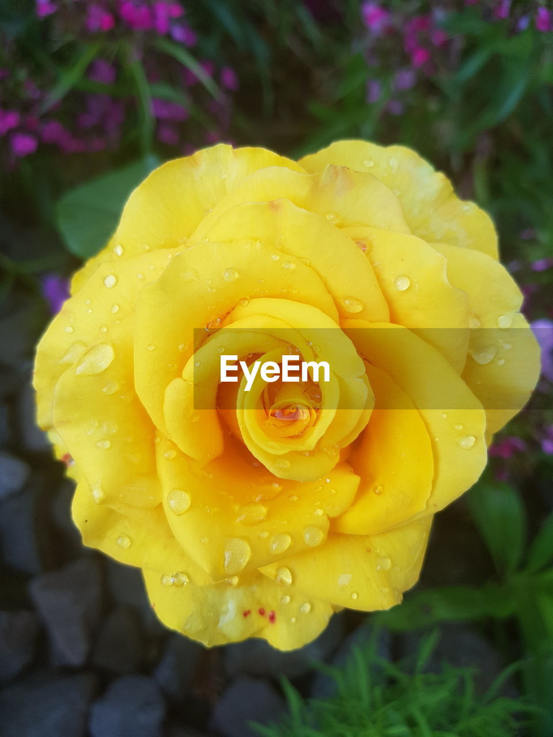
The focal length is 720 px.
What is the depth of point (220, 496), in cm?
13.5
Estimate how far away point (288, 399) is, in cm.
13.0
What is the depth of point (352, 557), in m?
0.139
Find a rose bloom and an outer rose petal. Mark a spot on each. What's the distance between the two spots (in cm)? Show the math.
Rose bloom: at (281, 447), depth ≈ 12.6 cm
Outer rose petal: at (415, 192), depth ≈ 15.4 cm
Gap across the image ≈ 5.9 cm
Depth gap = 15.4 - 12.6 = 2.8 cm
Total distance = √(gap across the image² + depth gap²) = √(5.9² + 2.8²) = 6.5 cm
